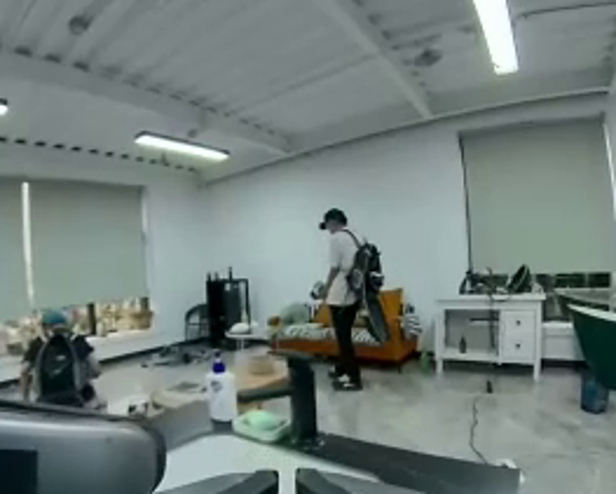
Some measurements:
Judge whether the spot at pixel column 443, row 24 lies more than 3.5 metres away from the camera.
No
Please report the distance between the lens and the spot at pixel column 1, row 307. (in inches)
128.1 inches
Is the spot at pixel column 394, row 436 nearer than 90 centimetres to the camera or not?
No
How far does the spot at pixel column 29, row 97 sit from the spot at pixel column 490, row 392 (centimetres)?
474.8 centimetres
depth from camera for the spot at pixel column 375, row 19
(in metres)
2.381 metres
